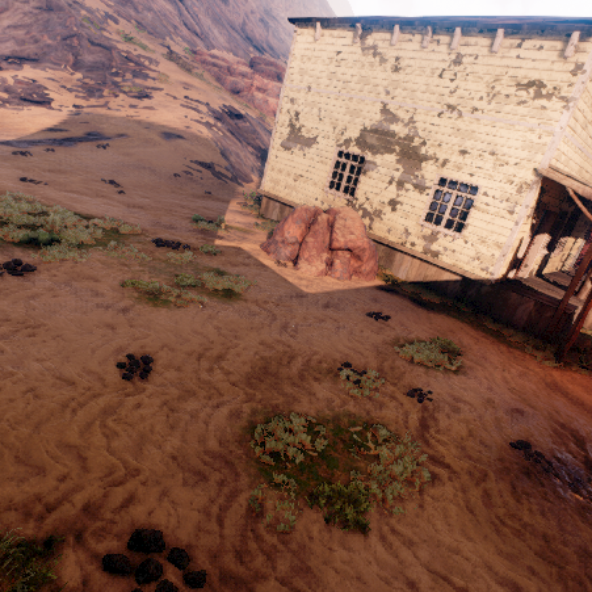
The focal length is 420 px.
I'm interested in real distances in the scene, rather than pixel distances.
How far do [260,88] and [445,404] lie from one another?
3981cm

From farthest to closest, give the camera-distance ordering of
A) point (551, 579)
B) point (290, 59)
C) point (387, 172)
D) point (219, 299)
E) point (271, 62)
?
1. point (271, 62)
2. point (290, 59)
3. point (387, 172)
4. point (219, 299)
5. point (551, 579)

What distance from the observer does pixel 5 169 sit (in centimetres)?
1358

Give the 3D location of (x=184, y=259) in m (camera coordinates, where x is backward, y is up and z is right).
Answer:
(-10.04, 0.85, -2.66)

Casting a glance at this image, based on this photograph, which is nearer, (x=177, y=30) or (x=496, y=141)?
(x=496, y=141)

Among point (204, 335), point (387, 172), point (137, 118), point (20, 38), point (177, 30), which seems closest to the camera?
point (204, 335)

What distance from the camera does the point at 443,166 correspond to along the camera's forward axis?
12.6m

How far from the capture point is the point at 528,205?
1112 centimetres

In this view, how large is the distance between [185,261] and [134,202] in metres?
5.73

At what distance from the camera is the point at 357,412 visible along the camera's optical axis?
581 centimetres

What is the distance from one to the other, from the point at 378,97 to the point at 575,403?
34.6 ft

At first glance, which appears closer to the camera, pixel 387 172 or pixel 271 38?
pixel 387 172

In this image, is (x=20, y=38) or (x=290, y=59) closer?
(x=290, y=59)

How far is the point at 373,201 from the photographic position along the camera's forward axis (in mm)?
14236

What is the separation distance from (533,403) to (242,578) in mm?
6432

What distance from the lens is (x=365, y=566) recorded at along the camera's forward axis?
353 centimetres

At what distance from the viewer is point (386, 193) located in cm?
1387

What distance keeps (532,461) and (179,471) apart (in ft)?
15.9

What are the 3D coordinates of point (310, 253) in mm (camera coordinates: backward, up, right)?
(-11997, 1166, 407)

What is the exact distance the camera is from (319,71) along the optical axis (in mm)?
15320

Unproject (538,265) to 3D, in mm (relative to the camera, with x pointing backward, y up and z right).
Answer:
(-14934, 1030, 8555)

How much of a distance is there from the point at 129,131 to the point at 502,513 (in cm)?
2376

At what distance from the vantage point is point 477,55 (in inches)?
462
